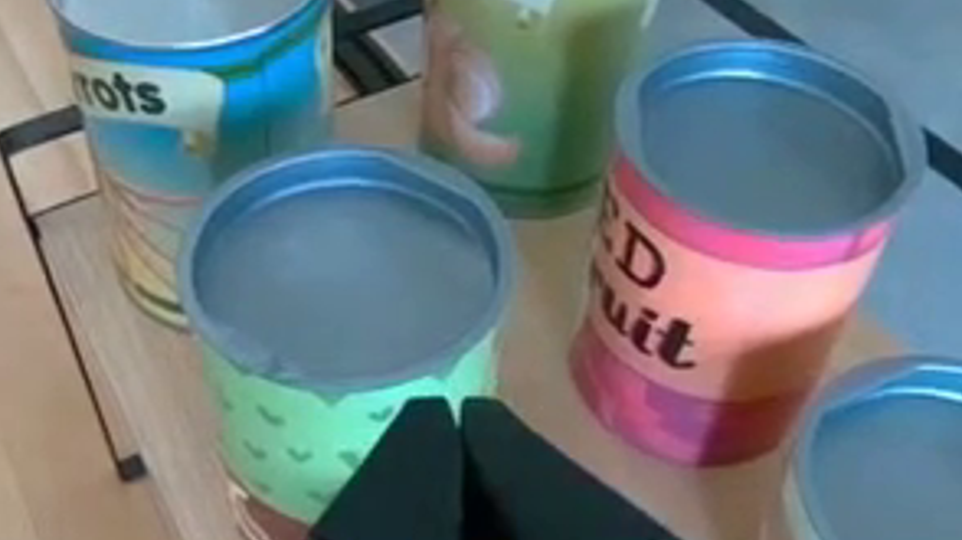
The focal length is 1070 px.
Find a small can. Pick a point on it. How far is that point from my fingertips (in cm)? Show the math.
Where the fingertips would meet: pixel (460, 472), depth: about 10.9 cm
Small can: pixel (770, 155), depth: about 23.1 cm
Ahead = object depth - fingertip depth = 23.1 - 10.9 = 12.2 cm
Right of the fingertips: about 7.9 cm
Down from the fingertips: about -4.8 cm
Straight-line distance = sqrt(ahead^2 + right^2 + down^2) = sqrt(12.2^2 + 7.9^2 + (-4.8)^2) = 15.3 cm
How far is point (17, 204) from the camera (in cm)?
55.3
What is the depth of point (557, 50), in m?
0.282
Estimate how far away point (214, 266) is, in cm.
20.9
